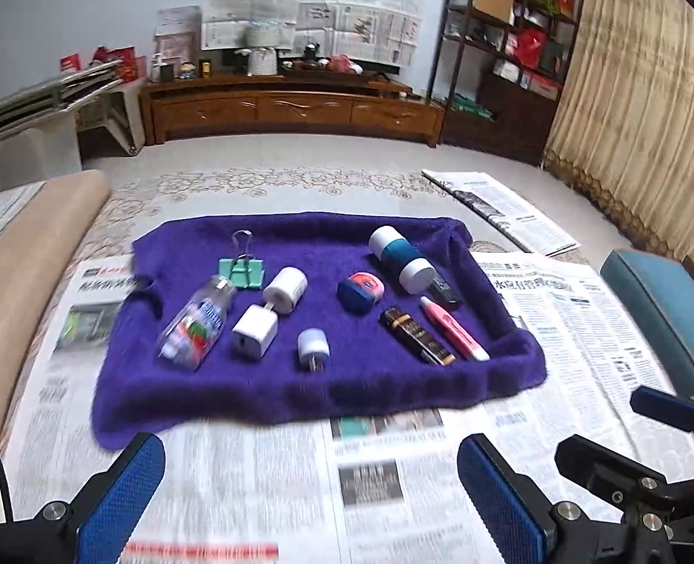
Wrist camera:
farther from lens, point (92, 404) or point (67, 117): Point (67, 117)
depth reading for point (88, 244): 36.1 cm
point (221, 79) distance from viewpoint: 167.2 cm
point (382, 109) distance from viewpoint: 200.4 cm
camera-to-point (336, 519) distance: 18.4 cm
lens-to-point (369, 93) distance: 198.0 cm
